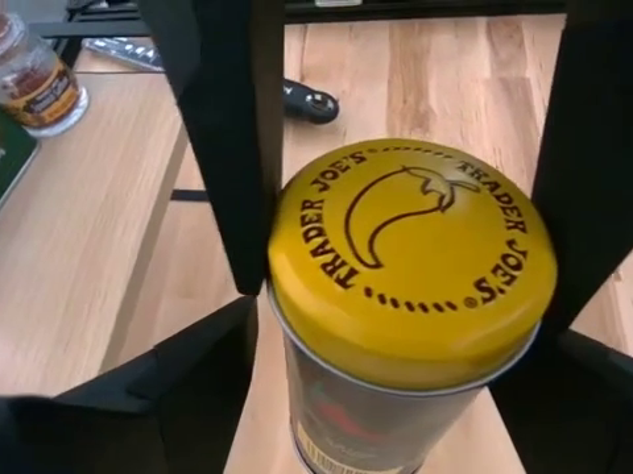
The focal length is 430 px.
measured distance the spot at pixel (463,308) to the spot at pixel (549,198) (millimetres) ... 28
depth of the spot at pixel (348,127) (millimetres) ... 409
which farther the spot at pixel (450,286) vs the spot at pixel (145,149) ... spot at pixel (145,149)
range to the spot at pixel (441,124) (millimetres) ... 395
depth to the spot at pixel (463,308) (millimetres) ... 58
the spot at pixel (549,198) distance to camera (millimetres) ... 71
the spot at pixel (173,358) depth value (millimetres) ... 70
